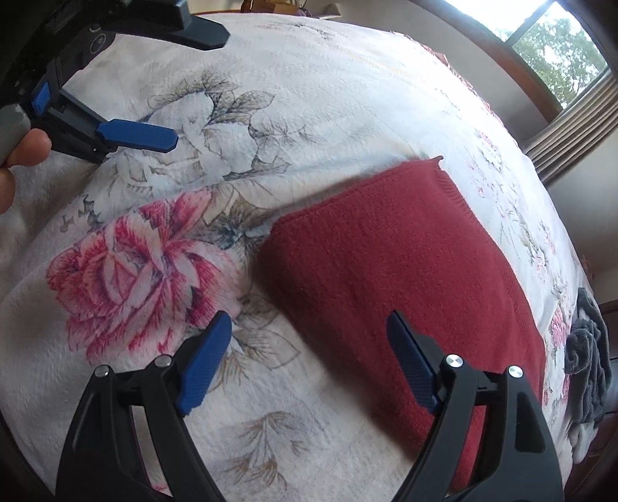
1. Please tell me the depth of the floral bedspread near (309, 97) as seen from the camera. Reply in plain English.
The range from the camera to the floral bedspread near (309, 97) is 23.6 cm.
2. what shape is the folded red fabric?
it's roughly rectangular, with soft, slightly rounded corners.
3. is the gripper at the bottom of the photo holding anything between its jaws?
no, nothing
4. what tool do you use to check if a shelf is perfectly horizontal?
a spirit level
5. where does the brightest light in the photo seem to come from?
it seems to come from the top right, where it's bright daylight outside.
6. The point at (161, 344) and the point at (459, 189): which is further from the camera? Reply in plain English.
Seen from the camera, of the point at (161, 344) and the point at (459, 189) the further one is the point at (459, 189).
